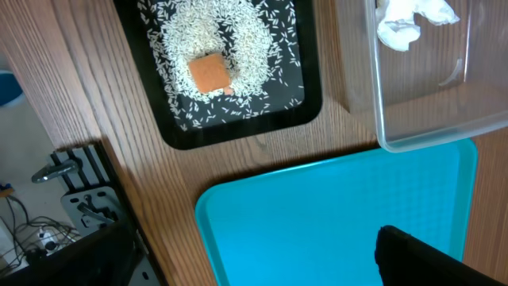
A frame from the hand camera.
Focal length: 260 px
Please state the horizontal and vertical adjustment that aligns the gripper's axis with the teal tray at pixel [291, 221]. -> Right 5.6 centimeters, down 20.8 centimeters
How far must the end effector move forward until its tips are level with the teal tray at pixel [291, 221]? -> 23.2 centimeters
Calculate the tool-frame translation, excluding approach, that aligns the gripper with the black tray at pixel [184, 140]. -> Left 8.8 centimeters, down 6.6 centimeters
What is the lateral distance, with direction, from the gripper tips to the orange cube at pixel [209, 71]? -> Left 5.0 centimeters
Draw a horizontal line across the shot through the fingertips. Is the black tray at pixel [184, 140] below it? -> No
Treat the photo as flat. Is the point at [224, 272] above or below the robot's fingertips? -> Below
